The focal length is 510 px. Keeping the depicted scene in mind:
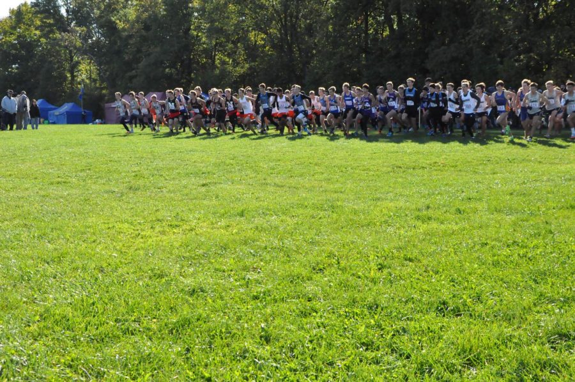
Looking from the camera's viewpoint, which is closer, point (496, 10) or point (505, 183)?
point (505, 183)

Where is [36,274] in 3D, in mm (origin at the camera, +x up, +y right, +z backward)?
(-765, -2308, -4703)

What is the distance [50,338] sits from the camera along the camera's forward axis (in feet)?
11.7

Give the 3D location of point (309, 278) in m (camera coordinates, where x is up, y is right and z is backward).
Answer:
(-0.80, 0.20, -4.66)

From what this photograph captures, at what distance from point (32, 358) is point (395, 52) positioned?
3468 centimetres

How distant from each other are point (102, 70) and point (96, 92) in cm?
396

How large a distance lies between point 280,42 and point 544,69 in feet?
84.8

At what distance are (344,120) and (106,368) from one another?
17989 millimetres

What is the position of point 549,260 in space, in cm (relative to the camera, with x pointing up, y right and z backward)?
(-67, 251, -491)

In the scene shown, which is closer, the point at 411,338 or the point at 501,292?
the point at 411,338

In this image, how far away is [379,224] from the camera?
6426 millimetres

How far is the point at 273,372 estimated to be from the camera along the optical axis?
3.22 metres

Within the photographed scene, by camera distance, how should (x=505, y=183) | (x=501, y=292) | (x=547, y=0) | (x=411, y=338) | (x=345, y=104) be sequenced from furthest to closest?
(x=547, y=0), (x=345, y=104), (x=505, y=183), (x=501, y=292), (x=411, y=338)

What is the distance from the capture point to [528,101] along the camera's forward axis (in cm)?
1667

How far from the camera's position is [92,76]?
73625 mm

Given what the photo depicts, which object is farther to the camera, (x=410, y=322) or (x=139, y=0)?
(x=139, y=0)

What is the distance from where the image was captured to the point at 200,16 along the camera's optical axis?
52062 millimetres

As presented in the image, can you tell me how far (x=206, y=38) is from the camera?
50906 millimetres

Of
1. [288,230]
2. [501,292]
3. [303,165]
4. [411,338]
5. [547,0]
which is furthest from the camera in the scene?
[547,0]

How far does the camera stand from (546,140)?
1605cm

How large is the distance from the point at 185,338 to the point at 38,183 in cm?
751

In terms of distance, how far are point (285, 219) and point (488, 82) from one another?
25.9 metres

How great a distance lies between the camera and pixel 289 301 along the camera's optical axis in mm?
4191
